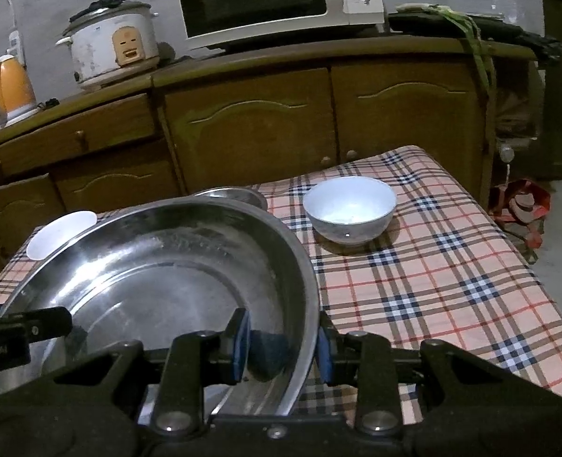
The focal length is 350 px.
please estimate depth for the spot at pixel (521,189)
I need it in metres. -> 0.970 metres
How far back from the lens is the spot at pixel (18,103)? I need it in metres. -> 0.842 metres
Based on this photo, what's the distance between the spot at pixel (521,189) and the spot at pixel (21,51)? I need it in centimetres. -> 199.4 centimetres
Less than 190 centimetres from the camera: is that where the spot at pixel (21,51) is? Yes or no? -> yes
